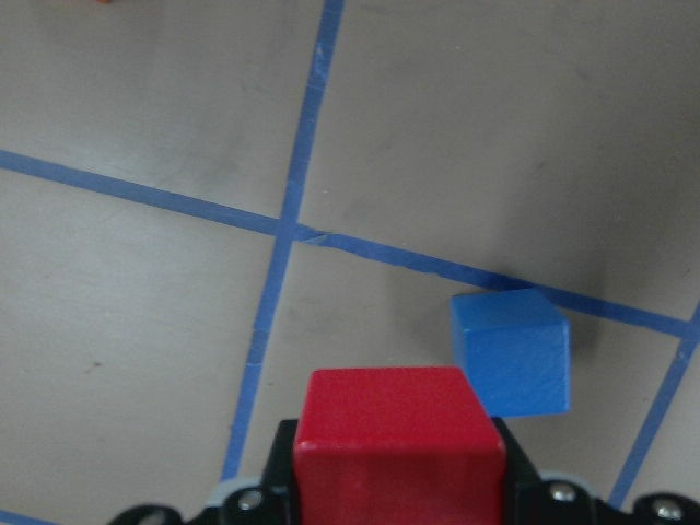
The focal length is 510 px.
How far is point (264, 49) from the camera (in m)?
0.26
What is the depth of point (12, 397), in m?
0.31
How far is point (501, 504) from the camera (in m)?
0.13
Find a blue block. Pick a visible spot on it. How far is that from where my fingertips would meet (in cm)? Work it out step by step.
Where the fingertips would meet: at (390, 447), depth ≈ 16.0 cm
Blue block: at (509, 334), depth ≈ 23.4 cm
Ahead = object depth - fingertip depth = 23.4 - 16.0 = 7.4 cm
Right of the fingertips ≈ 6.0 cm
Down from the fingertips ≈ -2.6 cm
Total distance = sqrt(ahead^2 + right^2 + down^2) = sqrt(7.4^2 + 6.0^2 + (-2.6)^2) = 9.9 cm
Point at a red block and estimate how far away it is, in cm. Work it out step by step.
Position in the image: (399, 445)
Edge pixels: (294, 446), (503, 446)
Size in the image = 503 - 294 = 209 px
Actual size ≈ 5.1 cm
Depth = focal length * actual size / size in the image = 510 * 5.1 / 209 = 12.4 cm
